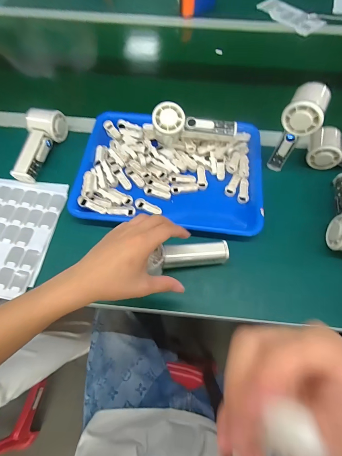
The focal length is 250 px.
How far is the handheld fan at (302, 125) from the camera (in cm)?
42.8
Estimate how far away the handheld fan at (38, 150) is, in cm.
47.9
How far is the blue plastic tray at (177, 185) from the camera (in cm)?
46.7
